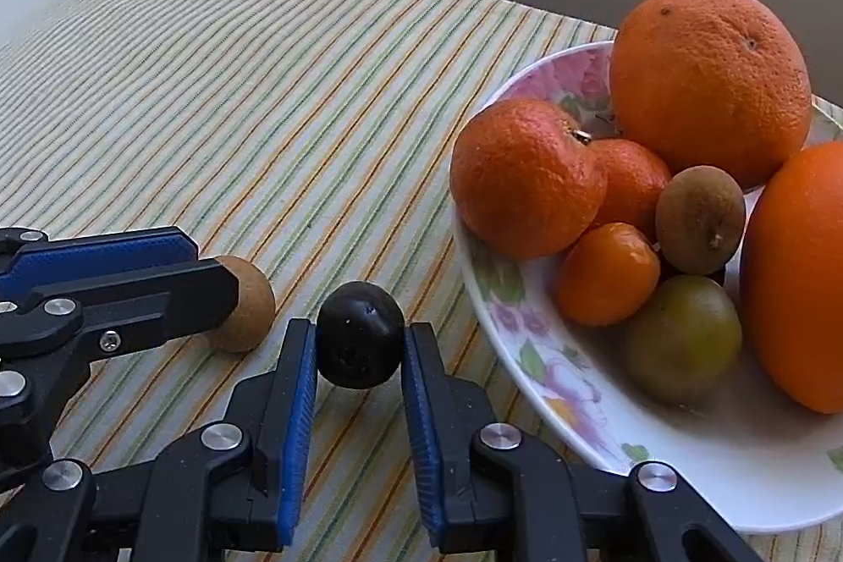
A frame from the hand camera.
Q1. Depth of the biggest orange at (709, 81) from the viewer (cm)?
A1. 11.6 cm

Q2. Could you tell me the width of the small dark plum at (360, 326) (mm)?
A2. 20 mm

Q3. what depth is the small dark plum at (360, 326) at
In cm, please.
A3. 11.3 cm

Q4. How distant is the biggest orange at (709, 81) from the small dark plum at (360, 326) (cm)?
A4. 11.4 cm

